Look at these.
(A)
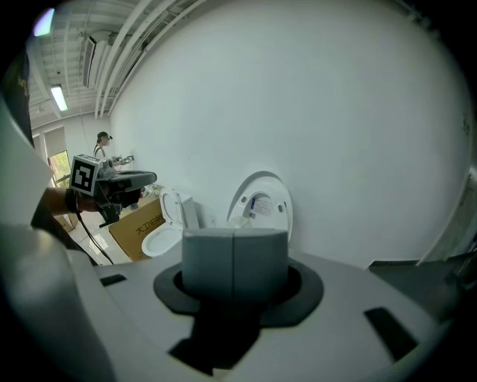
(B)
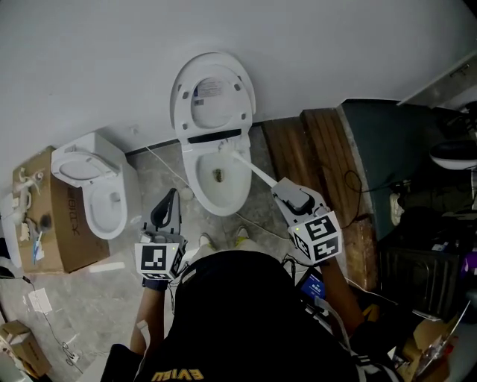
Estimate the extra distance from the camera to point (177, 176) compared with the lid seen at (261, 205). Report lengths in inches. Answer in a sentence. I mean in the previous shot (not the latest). With the lid seen at (261, 205) set to zero depth, point (177, 176) sits at 15.3 in.
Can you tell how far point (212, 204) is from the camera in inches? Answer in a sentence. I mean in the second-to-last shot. Point (212, 204) has a depth from the camera of 38.5 in.
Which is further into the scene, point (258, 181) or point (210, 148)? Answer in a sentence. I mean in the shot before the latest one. As for point (258, 181) and point (210, 148), the farther away is point (210, 148).
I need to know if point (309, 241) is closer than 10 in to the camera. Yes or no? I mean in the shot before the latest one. no
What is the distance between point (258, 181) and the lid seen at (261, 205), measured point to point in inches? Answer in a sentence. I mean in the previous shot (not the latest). The segment joining point (258, 181) and the lid seen at (261, 205) has a length of 6.0 in.
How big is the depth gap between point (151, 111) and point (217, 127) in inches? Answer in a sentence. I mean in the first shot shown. The difference in camera distance, point (151, 111) minus point (217, 127), is 10.5 in.
